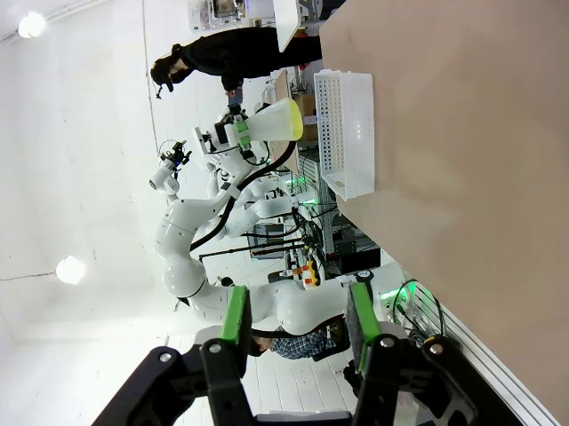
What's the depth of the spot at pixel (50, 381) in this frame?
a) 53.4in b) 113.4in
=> b
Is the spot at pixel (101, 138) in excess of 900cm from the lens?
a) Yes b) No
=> b
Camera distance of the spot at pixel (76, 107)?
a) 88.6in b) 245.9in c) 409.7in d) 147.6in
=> d
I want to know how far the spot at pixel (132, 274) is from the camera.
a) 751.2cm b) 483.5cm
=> b
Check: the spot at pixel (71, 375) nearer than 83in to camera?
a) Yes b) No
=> b
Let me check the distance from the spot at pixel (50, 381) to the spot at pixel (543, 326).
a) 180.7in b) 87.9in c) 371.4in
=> a
